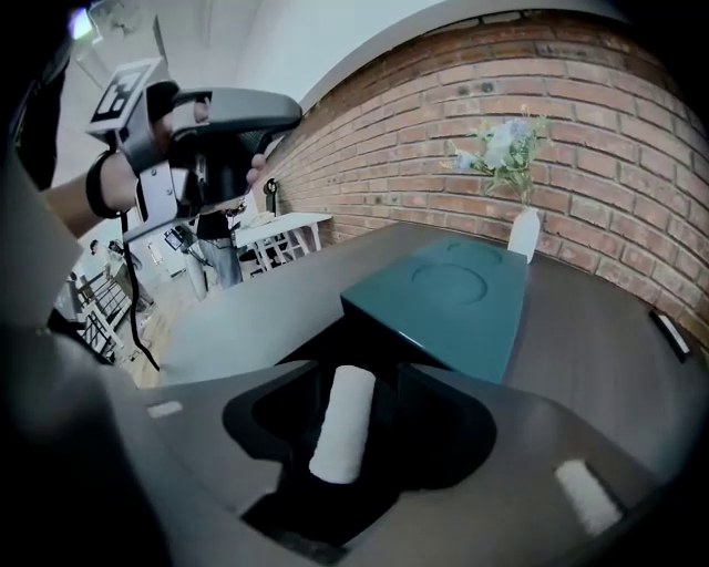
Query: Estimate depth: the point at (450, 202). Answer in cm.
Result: ~46.4 centimeters
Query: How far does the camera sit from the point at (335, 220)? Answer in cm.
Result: ~103.1 centimeters
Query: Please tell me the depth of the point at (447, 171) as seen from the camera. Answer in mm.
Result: ~424 millimeters
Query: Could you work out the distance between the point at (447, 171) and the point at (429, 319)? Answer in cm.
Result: ~52.6 centimeters
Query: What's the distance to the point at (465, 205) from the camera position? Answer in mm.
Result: ~430 millimeters
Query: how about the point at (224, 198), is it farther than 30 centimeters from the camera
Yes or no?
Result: No
